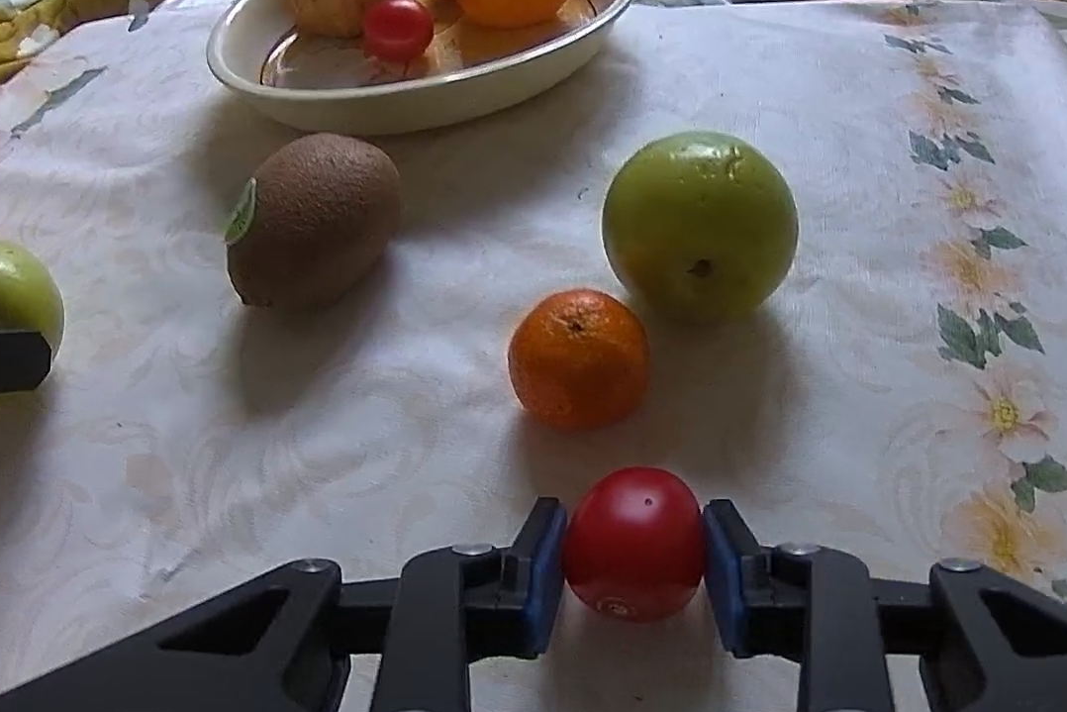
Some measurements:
estimated width of the green apple @ (698, 213): 5.1 centimetres
lens-to-red tomato @ (631, 548) distance: 12.3 centimetres
the green apple @ (698, 213) range from camera: 18.2 centimetres
